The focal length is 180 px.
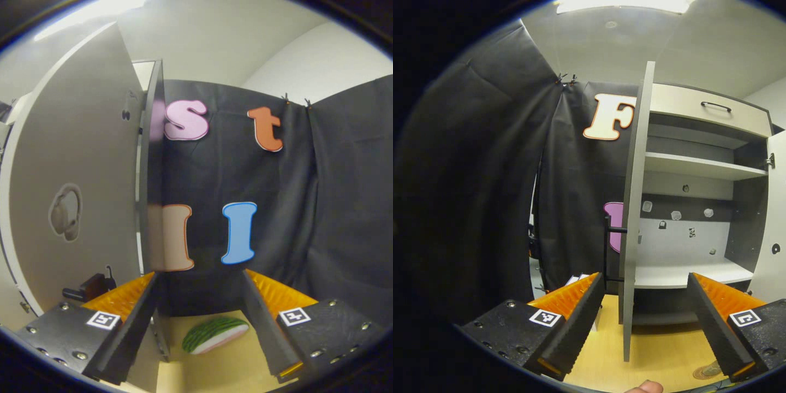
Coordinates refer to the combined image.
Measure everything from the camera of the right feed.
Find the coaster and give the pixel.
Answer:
[707, 371]

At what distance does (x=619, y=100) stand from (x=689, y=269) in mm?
953

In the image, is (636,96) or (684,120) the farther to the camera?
(636,96)

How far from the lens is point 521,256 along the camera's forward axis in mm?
748

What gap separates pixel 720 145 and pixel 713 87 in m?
1.609

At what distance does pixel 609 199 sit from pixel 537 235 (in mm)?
408

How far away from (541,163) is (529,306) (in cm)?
80.1

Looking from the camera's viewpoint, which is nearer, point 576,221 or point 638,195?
point 638,195

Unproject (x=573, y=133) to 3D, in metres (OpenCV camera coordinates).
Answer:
(-0.100, -0.354, 0.842)

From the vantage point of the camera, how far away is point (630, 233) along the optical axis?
0.211 m

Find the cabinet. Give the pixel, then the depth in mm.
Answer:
(704, 106), 401 mm

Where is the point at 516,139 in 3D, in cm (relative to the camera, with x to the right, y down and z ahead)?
(-31.7, -25.2, 63.7)

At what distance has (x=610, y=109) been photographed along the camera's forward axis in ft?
2.557

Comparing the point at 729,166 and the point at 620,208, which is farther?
the point at 620,208

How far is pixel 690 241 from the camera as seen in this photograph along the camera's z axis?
0.650 m

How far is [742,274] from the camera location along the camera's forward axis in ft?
1.279

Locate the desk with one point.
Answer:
[658,349]

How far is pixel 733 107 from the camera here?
1.221 feet

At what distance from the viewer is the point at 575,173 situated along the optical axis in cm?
84.0

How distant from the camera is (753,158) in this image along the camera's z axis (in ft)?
1.418
